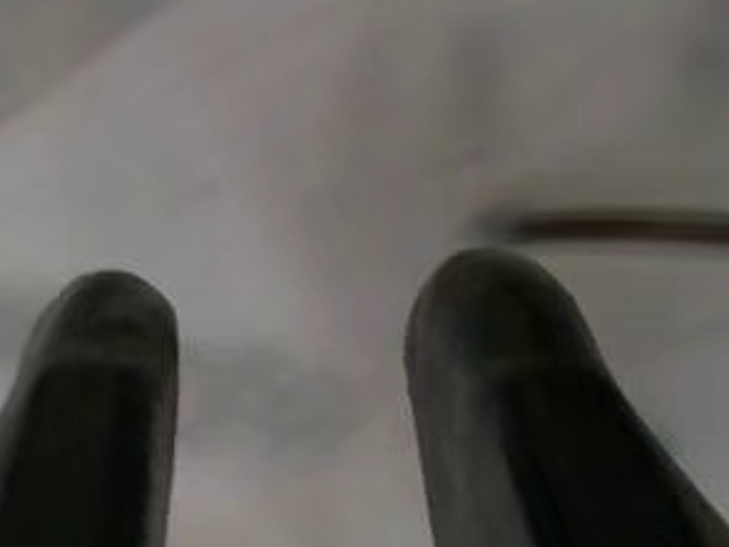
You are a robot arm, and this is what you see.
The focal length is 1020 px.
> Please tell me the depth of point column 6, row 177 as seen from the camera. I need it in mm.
705 millimeters.
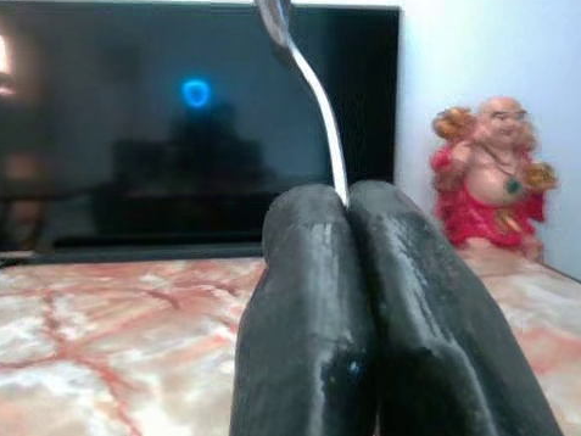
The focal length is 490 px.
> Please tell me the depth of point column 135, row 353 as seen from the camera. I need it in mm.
501 millimeters.
